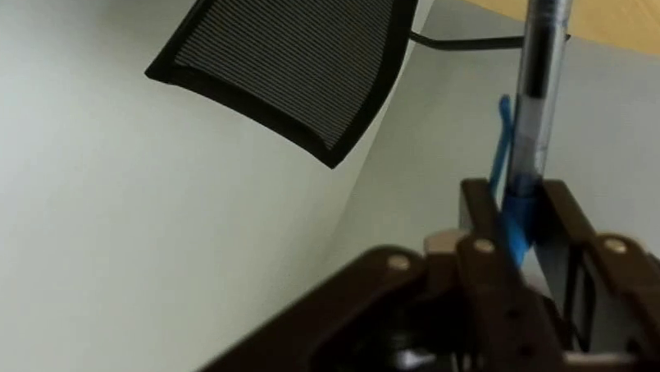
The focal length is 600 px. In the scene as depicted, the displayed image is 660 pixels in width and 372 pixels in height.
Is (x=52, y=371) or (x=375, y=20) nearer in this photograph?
(x=375, y=20)

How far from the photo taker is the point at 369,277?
116 mm

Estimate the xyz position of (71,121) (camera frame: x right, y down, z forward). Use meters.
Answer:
(-0.604, -0.156, 1.501)

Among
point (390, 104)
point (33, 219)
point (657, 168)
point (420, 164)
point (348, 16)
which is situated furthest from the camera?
point (390, 104)

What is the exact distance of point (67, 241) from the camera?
1.574m

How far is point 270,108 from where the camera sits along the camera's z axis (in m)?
1.172

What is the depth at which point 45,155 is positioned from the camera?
1.487 m

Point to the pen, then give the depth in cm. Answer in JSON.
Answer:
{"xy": [546, 25], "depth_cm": 13.6}

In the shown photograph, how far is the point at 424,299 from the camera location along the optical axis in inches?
4.67

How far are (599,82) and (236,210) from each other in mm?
1090

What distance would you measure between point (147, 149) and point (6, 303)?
0.474 metres

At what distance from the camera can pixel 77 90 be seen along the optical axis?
148.9 centimetres

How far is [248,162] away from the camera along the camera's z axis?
1826 millimetres

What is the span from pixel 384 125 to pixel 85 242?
98.7cm

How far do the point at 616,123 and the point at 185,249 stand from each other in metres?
1.214

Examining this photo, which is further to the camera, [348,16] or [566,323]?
[348,16]

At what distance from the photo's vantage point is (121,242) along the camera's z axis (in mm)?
1657

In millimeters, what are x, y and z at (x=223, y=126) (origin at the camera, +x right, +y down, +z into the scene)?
(-296, -169, 1742)
